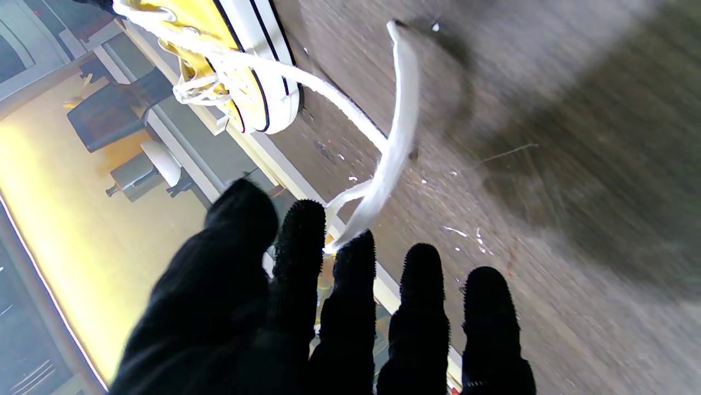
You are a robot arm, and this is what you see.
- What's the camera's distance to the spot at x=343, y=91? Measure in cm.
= 21.0
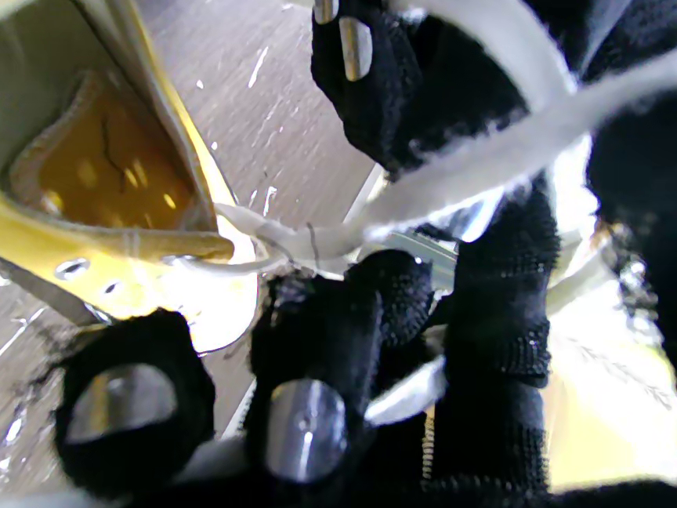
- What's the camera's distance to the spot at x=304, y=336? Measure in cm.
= 6.8
